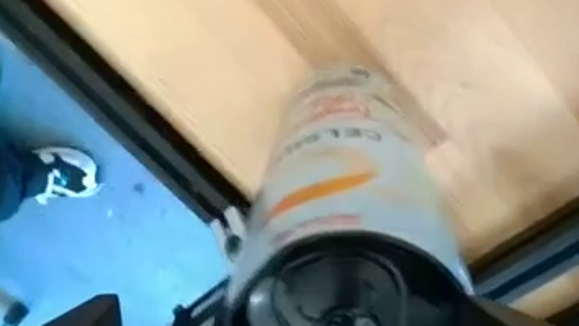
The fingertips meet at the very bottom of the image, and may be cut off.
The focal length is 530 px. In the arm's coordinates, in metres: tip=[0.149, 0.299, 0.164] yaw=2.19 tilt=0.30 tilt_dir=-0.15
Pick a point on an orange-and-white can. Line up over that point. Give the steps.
Orange-and-white can: at (349, 230)
Where the gripper would land: (304, 314)
Gap right in the picture ≈ 0.007 m
Gap up in the picture ≈ 0.020 m
Picture right, in the arm's axes = (cos(yaw), sin(yaw)) = (cos(2.19), sin(2.19)) = (-0.580, 0.814)
Picture up, in the arm's axes = (-sin(yaw), cos(yaw)) = (-0.814, -0.580)
Move = gap right * picture right + gap up * picture up = 0.007 * (-0.580, 0.814) + 0.020 * (-0.814, -0.580) = (-0.020, -0.006) m
Target = tip + move = (0.149, 0.299) + (-0.020, -0.006) = (0.129, 0.293) m
Distance to move = sqrt((-0.020)^2 + (-0.006)^2) = 0.021 m
Lined up to begin with (within 0.02 m)? 0.021 >= 0.02, so no
